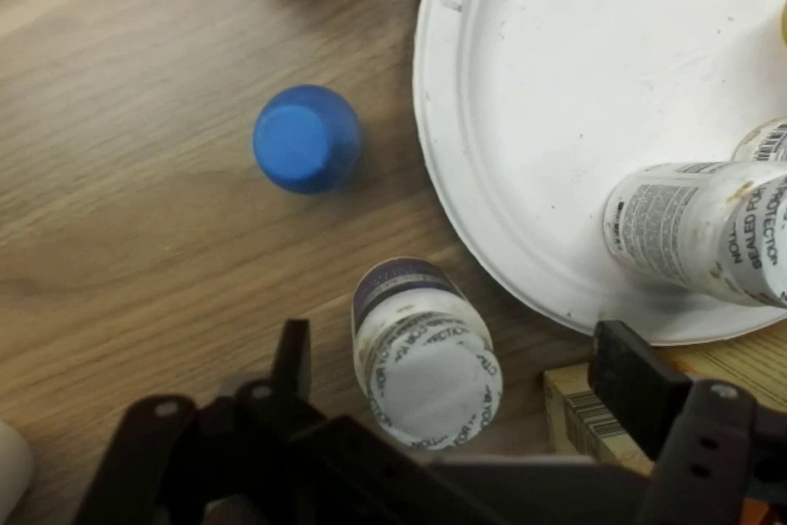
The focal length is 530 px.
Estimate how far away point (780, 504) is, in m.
0.114
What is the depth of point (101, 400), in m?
0.240
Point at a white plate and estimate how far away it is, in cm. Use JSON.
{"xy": [578, 90], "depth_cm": 21.3}
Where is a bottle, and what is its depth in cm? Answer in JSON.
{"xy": [710, 221], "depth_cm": 16.2}
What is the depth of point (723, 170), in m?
0.170
